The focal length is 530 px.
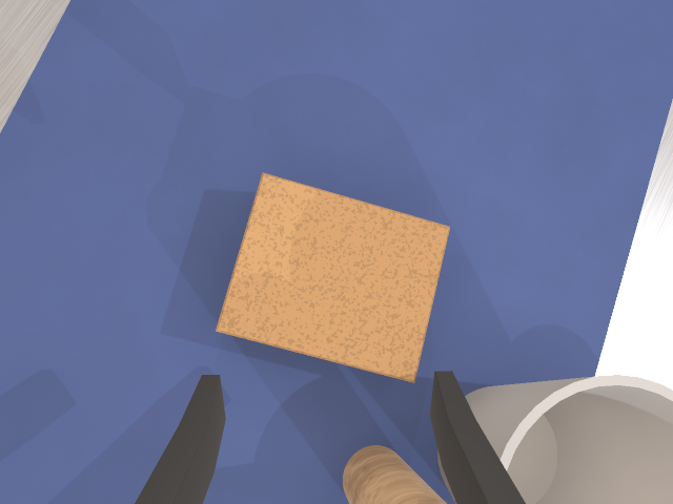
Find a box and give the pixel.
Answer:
[334,278]

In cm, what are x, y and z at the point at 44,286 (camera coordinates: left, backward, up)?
(12.0, -21.9, -1.4)

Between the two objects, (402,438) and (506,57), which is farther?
(506,57)

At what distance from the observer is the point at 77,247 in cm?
22.3

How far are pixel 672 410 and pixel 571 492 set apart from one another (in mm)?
75

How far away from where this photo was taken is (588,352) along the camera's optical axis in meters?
0.244

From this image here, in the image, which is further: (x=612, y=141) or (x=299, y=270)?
(x=612, y=141)

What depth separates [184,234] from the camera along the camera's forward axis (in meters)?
0.229

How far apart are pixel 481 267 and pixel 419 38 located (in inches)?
4.48

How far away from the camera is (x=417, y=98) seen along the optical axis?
0.826 ft

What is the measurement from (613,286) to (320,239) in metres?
0.146

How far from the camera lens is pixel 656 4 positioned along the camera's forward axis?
10.85 inches

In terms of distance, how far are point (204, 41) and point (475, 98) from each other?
0.130 meters

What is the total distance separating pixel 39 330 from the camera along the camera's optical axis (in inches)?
8.53

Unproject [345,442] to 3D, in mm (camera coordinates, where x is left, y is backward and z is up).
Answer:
(-4, -225, -81)

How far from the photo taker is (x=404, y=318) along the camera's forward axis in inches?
8.02

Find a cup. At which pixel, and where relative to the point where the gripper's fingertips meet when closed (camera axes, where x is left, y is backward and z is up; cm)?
[582,439], offset (-10.2, -7.0, -3.7)

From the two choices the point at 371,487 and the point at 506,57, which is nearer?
the point at 371,487

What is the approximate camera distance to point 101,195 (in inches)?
8.95
